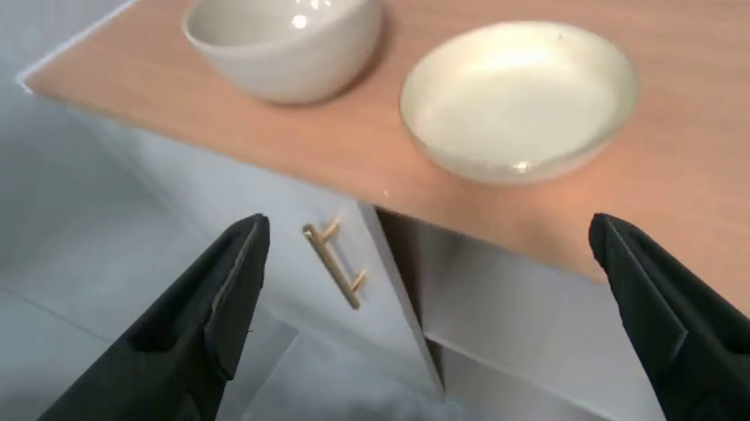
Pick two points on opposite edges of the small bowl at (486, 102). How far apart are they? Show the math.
Physical size ≈ 14.3 cm
Endpoints: (400, 102), (635, 102)
Apparent size = 635 − 400 = 235 px
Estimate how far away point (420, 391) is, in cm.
95.4
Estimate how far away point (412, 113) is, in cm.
29.0
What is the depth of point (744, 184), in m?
0.228
